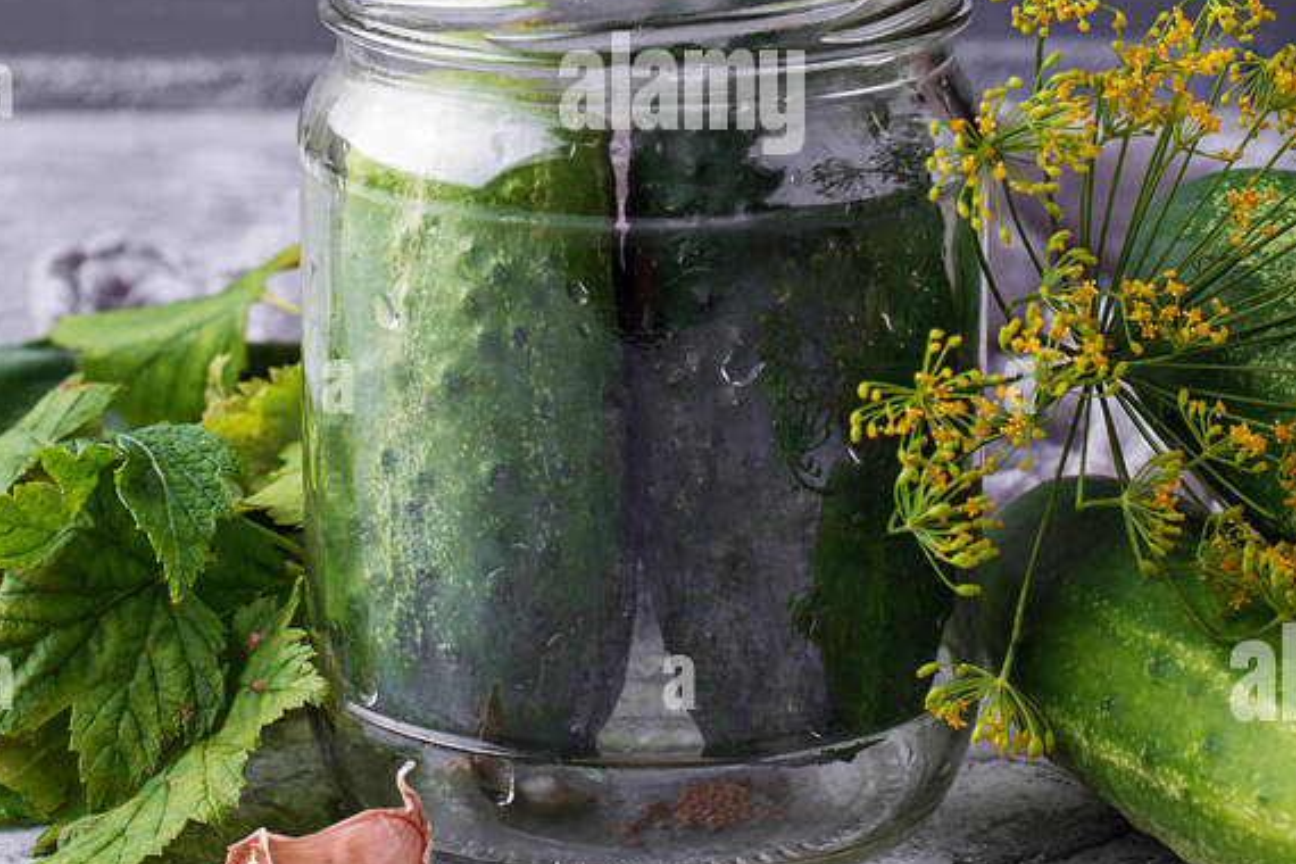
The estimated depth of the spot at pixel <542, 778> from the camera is 22 inches.
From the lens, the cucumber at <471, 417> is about 22 inches away.
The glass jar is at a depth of 22 inches.
